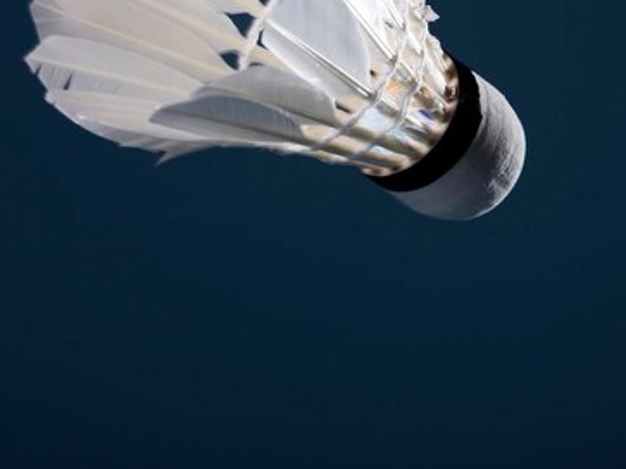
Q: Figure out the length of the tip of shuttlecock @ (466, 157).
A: 0.9 in.
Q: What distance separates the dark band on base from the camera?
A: 13.7 in.
